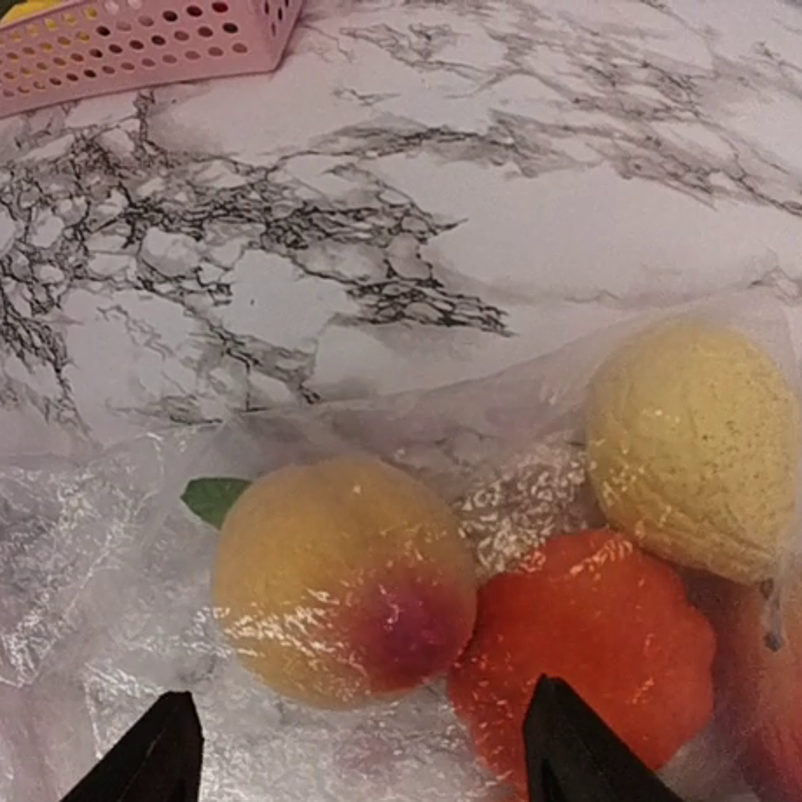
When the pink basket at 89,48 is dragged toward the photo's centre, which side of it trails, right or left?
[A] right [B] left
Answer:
B
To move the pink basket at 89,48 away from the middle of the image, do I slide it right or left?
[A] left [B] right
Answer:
A
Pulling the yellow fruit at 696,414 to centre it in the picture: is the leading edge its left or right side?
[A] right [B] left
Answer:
B
